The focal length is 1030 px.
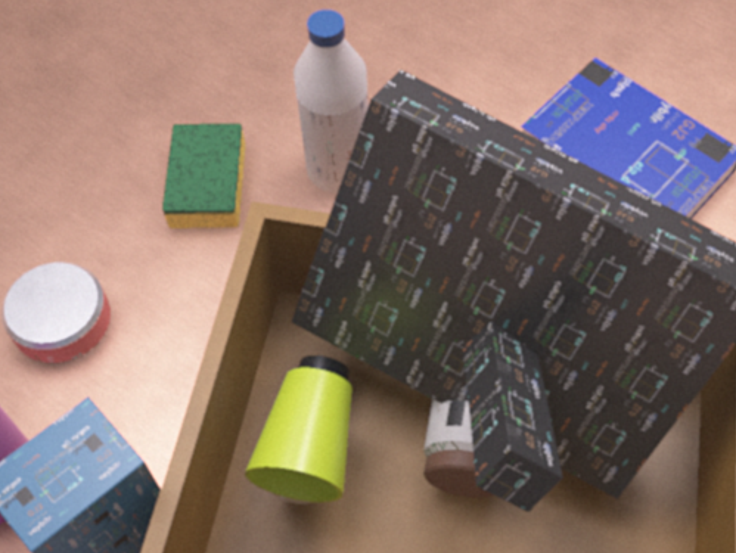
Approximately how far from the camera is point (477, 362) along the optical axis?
72.3 cm

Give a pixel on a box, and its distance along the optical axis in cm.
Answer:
[78,502], 66.6 cm

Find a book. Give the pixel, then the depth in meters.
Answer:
(636,139), 0.963 meters

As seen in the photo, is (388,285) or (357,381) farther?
(357,381)

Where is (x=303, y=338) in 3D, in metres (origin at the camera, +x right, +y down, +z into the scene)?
(-0.056, 0.054, 0.896)

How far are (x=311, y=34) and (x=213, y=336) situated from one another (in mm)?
255

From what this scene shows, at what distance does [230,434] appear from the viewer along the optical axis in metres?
0.823

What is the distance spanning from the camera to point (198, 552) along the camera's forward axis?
2.560ft

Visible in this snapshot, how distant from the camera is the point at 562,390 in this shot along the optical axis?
744 mm

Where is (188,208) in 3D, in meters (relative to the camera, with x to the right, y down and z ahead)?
(-0.161, -0.061, 0.936)

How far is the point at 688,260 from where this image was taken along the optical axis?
651 mm

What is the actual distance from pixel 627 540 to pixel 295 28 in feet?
2.025

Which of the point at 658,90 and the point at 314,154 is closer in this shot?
the point at 314,154

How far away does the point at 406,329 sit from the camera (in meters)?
0.773

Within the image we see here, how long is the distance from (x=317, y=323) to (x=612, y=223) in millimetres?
256

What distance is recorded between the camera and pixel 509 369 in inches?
27.36

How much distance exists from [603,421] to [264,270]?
0.299 meters

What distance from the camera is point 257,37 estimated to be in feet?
3.555
